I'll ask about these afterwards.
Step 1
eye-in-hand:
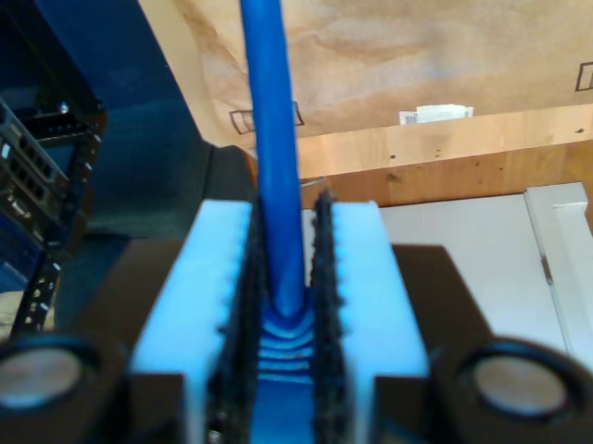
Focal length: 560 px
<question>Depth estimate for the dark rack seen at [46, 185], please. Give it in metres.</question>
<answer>The dark rack seen at [46, 185] has a depth from the camera of 0.565 metres.</answer>
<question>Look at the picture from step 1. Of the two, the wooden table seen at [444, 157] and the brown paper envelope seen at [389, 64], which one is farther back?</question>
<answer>Of the wooden table seen at [444, 157] and the brown paper envelope seen at [389, 64], the more remote from the camera is the wooden table.</answer>
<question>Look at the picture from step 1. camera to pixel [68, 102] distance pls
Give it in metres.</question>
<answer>The distance between the lens and pixel [68, 102] is 0.658 metres.</answer>
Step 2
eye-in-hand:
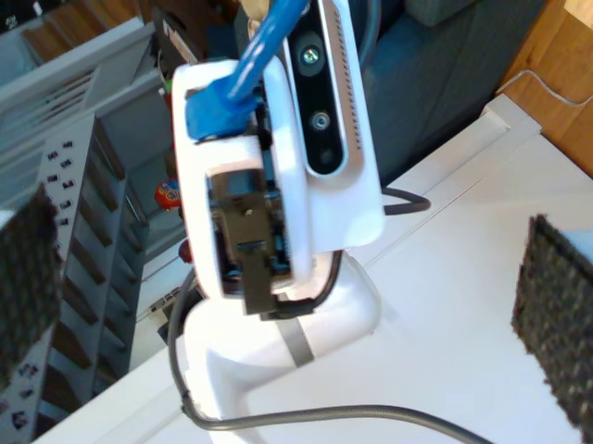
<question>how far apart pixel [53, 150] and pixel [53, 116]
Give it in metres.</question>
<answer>Straight-line distance, pixel [53, 150] to pixel [53, 116]: 0.190 metres.</answer>
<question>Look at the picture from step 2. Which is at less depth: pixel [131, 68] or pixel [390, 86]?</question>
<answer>Of pixel [131, 68] and pixel [390, 86], the one in front from the camera's view is pixel [390, 86].</answer>
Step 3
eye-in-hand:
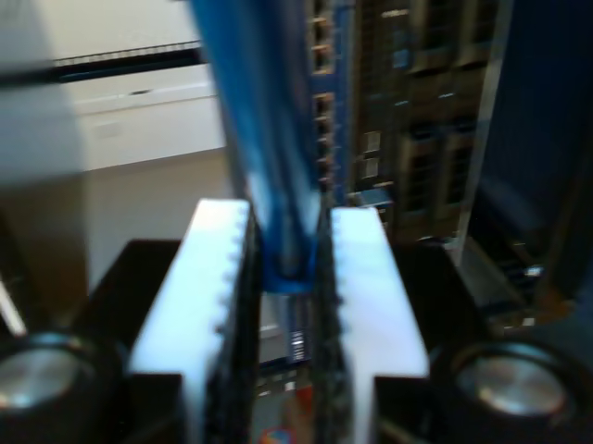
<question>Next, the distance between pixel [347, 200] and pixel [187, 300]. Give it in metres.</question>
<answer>As the crow flies, pixel [347, 200] to pixel [187, 300] is 0.283 metres.</answer>
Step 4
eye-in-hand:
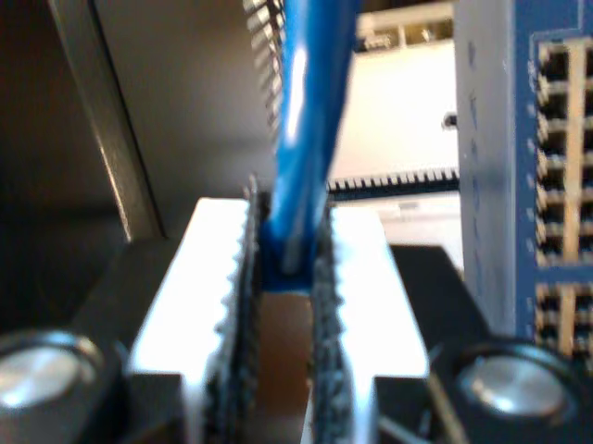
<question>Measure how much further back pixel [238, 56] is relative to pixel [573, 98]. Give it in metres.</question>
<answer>Pixel [238, 56] is more remote from the camera than pixel [573, 98] by 0.193 metres.</answer>
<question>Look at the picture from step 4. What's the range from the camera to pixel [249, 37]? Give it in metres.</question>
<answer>Pixel [249, 37] lies at roughly 0.453 metres from the camera.</answer>
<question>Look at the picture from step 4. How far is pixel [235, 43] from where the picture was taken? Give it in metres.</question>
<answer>The camera is separated from pixel [235, 43] by 0.408 metres.</answer>
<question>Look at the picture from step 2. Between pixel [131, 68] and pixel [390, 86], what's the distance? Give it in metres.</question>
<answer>The distance separating pixel [131, 68] and pixel [390, 86] is roughly 2.233 metres.</answer>
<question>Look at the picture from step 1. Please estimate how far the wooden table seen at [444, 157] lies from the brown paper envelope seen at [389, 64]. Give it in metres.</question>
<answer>From the wooden table seen at [444, 157] to the brown paper envelope seen at [389, 64] it is 0.282 metres.</answer>
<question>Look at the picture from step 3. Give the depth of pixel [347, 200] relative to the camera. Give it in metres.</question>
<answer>The camera sees pixel [347, 200] at a depth of 0.357 metres.</answer>
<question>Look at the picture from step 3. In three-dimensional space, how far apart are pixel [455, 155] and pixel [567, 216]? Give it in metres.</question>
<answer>In the real scene, pixel [455, 155] and pixel [567, 216] are separated by 0.157 metres, point to point.</answer>
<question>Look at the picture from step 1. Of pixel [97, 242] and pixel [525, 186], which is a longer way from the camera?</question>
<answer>Out of pixel [97, 242] and pixel [525, 186], the one further from the camera is pixel [525, 186].</answer>
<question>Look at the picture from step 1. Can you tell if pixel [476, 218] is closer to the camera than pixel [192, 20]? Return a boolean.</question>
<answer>false</answer>
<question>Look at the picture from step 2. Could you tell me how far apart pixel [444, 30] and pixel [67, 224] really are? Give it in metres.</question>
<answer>The vector from pixel [444, 30] to pixel [67, 224] has a length of 2.546 metres.</answer>
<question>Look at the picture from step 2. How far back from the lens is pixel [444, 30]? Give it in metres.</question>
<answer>Relative to the camera, pixel [444, 30] sits at a depth of 1.222 metres.</answer>
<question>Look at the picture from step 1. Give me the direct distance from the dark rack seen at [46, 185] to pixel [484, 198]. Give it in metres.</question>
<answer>The distance separating the dark rack seen at [46, 185] and pixel [484, 198] is roughly 1.961 metres.</answer>
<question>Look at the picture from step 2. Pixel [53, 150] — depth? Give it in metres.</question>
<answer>Pixel [53, 150] is at a depth of 3.086 metres.</answer>
